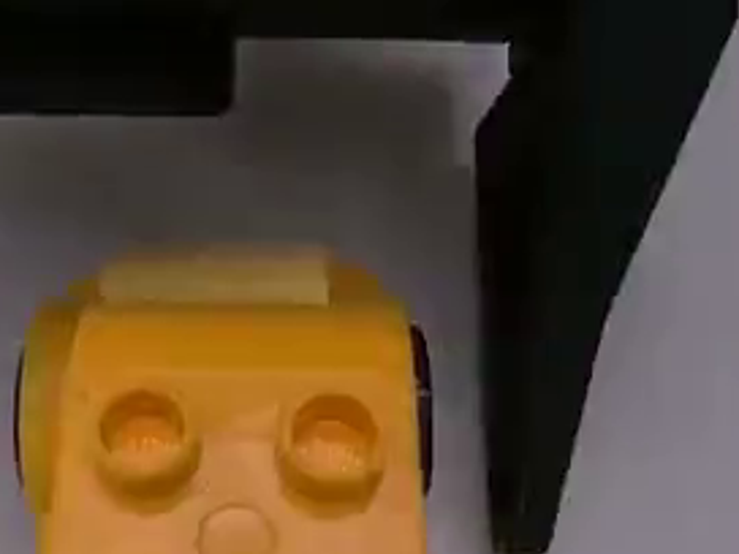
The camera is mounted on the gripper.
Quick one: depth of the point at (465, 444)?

17.9 cm

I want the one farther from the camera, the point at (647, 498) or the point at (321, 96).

the point at (321, 96)

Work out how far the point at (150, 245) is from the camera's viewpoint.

19.6 cm

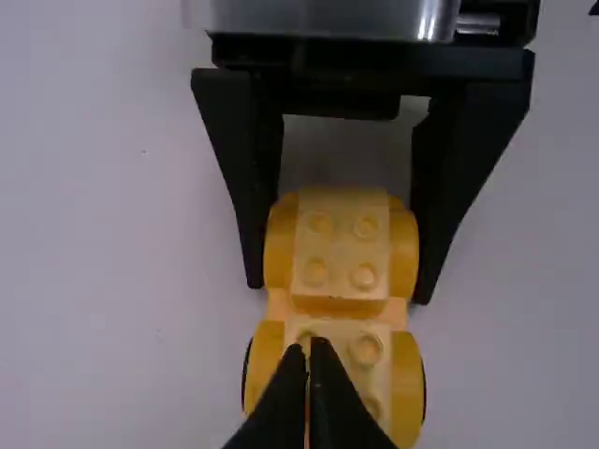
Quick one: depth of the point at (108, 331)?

15.2 cm

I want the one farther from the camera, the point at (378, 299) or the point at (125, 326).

the point at (125, 326)

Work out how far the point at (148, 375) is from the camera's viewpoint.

14.5 cm

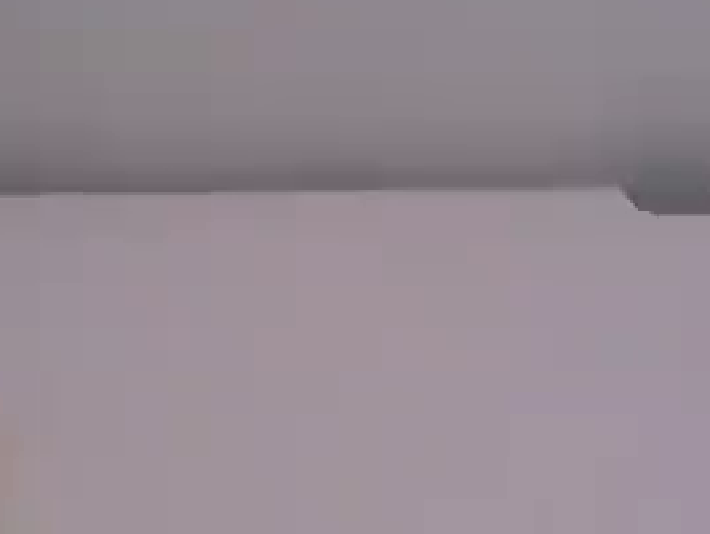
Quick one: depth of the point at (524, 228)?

54.5 cm

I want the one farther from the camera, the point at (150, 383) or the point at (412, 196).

the point at (412, 196)

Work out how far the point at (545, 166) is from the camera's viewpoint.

61.0 cm

